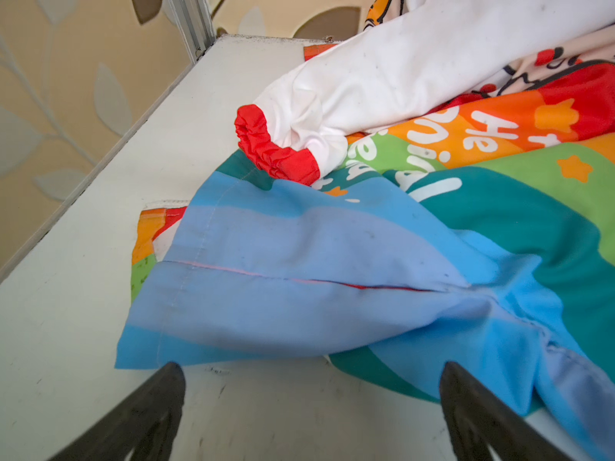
nearer item, the surface at [212, 357] vs the surface at [358, 64]	The surface at [212, 357].
3D dist the surface at [40, 335] to the surface at [212, 357]	12.0 cm.
farther target (the surface at [40, 335], the surface at [528, 244])	The surface at [40, 335].
depth at the surface at [558, 51]	15.9 cm.
the surface at [305, 197] to the surface at [358, 64] straight line	11.6 cm.
the surface at [544, 264] z-depth	12.9 cm.
the surface at [305, 197] depth from viewpoint	15.7 cm.
